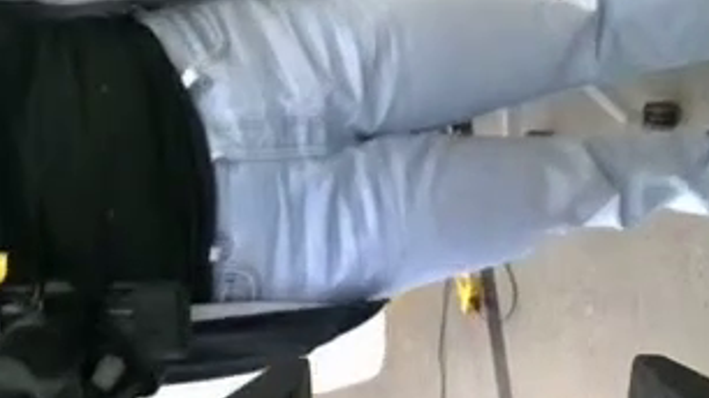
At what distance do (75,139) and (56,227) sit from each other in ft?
0.222

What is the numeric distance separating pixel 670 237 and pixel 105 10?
3.623 feet

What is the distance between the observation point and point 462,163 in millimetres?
786

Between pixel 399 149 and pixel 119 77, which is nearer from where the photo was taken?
pixel 119 77

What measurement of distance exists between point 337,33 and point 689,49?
0.568 metres

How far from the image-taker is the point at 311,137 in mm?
693

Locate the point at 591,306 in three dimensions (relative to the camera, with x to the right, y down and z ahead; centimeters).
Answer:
(51.5, 23.4, 158.9)

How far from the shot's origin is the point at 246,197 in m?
0.659

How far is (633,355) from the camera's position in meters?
1.489

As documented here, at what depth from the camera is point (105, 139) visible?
0.588 m

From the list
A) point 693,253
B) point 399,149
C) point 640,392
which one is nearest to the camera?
point 640,392

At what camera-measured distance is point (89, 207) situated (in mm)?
577

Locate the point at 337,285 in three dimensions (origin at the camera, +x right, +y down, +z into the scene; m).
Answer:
(-0.015, 0.081, 0.690)

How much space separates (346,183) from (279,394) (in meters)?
0.618

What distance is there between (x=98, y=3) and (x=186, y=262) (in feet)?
0.712

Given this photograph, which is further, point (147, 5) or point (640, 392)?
point (147, 5)

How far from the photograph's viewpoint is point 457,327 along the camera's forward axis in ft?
7.047

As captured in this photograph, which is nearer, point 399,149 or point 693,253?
point 399,149

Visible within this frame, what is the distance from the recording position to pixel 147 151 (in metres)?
0.605

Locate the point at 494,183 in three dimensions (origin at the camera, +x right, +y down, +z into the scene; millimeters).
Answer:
(151, -15, 804)

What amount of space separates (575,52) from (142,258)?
0.580 metres

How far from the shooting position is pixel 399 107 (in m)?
0.762

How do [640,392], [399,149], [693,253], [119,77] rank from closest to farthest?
[640,392]
[119,77]
[399,149]
[693,253]
